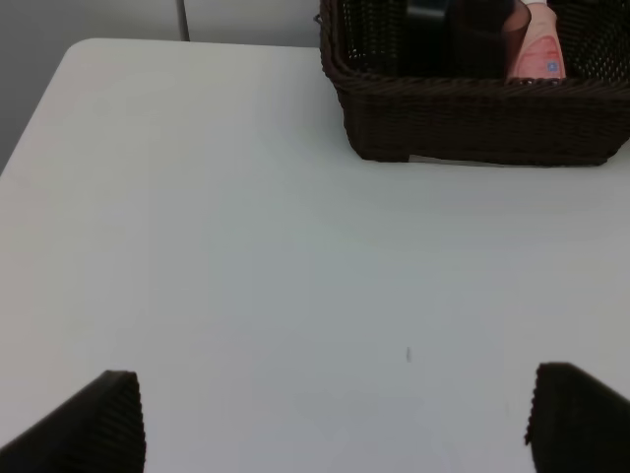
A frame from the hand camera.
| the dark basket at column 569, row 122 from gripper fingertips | 432 millimeters |
